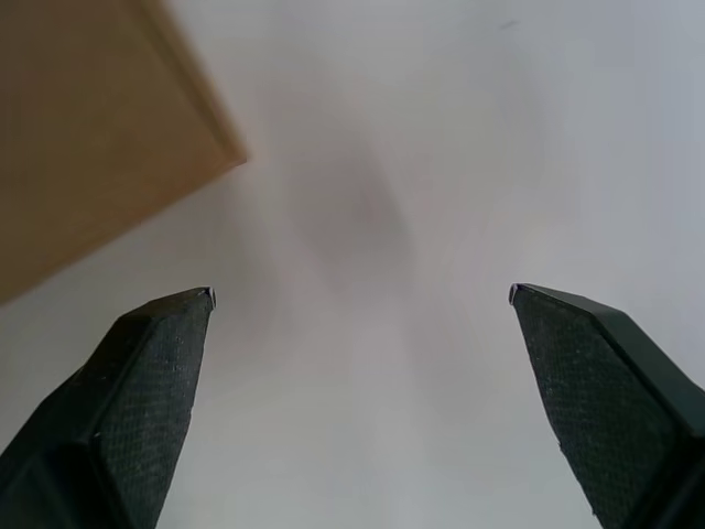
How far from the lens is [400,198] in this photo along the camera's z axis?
5.84 inches

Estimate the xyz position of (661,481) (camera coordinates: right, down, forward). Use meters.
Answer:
(0.043, 0.030, 0.058)

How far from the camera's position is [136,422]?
6.3cm

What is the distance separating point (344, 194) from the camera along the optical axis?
0.149 m

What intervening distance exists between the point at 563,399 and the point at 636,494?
20 millimetres

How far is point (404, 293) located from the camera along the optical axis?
0.141 metres

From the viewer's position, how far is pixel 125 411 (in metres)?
0.061

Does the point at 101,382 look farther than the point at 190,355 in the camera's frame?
No

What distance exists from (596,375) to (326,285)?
0.088m

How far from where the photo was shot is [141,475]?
6.4cm

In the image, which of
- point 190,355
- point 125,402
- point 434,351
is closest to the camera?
point 125,402

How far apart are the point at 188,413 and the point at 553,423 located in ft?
0.233

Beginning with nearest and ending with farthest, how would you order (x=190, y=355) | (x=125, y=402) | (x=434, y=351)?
(x=125, y=402) → (x=190, y=355) → (x=434, y=351)

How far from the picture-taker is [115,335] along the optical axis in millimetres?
71

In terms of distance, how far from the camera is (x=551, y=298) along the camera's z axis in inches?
3.38

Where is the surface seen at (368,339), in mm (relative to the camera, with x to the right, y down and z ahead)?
(7, 25, 138)

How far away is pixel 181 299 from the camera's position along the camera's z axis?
0.090m

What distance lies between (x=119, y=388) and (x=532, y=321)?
7.9 cm

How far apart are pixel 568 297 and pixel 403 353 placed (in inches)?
2.41

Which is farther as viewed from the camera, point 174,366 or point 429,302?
point 429,302

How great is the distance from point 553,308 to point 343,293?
0.071 meters

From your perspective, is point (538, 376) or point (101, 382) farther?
point (538, 376)

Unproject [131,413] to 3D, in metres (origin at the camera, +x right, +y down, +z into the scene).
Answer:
(-0.031, 0.022, 0.063)
